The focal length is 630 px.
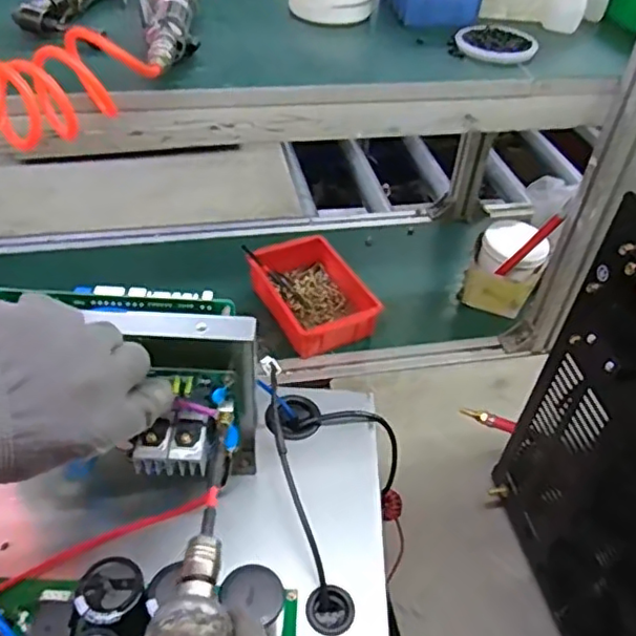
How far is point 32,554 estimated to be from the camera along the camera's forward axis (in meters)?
0.40

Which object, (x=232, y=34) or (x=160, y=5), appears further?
(x=232, y=34)

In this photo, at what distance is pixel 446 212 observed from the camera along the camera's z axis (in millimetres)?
1145

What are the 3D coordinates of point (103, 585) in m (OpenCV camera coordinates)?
(-0.111, 0.138, 0.325)

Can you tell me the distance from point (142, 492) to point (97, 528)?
0.04 m

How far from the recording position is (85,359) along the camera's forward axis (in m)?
0.29

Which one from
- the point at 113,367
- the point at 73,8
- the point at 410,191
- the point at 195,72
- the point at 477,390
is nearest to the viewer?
the point at 113,367

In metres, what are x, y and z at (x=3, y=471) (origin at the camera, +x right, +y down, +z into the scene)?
(-0.142, 0.069, 0.284)

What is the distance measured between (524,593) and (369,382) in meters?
0.33

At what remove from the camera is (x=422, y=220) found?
1168mm

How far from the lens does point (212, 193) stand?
1.21 metres

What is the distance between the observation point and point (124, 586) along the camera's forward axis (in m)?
0.33

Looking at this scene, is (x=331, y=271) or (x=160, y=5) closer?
(x=160, y=5)

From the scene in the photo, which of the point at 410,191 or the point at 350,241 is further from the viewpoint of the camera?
the point at 410,191

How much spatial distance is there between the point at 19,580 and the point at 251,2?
2.336 feet

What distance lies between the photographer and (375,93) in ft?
2.10

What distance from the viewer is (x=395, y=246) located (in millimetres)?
1114

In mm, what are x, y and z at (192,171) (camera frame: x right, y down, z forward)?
(-248, -290, 1247)

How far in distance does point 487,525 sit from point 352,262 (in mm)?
514

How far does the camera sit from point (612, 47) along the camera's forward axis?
2.591 feet

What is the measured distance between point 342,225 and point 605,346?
0.68 m

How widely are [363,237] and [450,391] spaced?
0.36 metres

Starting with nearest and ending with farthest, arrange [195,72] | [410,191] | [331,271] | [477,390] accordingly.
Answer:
[195,72] < [477,390] < [331,271] < [410,191]
